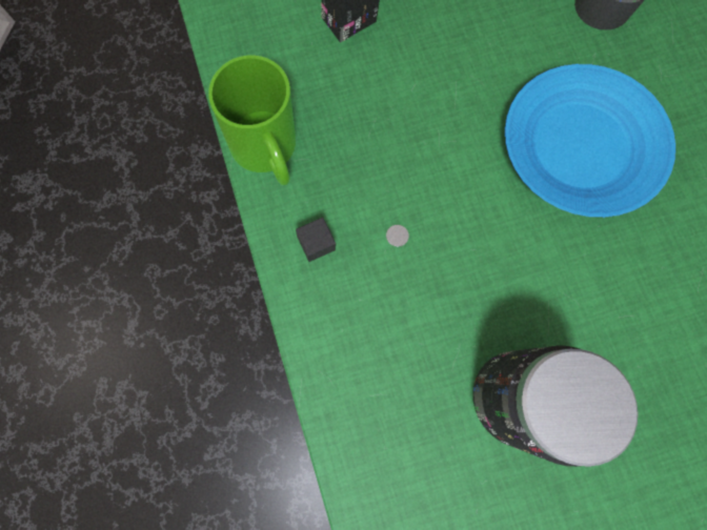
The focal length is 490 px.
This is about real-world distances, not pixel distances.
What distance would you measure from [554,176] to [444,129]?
0.12m

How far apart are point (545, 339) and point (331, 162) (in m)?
0.27

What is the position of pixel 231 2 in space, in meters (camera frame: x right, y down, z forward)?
(-0.136, -0.293, 0.535)

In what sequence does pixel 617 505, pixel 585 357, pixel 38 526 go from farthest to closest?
pixel 38 526, pixel 617 505, pixel 585 357

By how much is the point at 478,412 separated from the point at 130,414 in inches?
44.93

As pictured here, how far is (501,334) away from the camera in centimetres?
47.2

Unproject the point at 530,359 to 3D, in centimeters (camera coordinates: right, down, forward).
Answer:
(13.0, 7.0, 37.4)

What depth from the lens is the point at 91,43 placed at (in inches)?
59.93

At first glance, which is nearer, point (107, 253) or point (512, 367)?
point (512, 367)

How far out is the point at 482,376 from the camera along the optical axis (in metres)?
0.44

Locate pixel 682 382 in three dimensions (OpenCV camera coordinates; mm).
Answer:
(296, 107, 473)

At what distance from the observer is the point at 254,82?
453 millimetres

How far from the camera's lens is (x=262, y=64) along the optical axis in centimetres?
42.5

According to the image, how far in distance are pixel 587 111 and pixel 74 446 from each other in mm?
1395

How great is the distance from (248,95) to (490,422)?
0.37 m

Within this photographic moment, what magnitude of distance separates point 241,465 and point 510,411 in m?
1.09

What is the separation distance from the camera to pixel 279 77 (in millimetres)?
427

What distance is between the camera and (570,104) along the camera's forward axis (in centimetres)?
52.4

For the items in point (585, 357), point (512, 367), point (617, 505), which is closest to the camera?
point (585, 357)

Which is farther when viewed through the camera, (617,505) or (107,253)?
(107,253)

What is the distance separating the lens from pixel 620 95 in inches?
20.46

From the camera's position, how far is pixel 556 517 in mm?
440
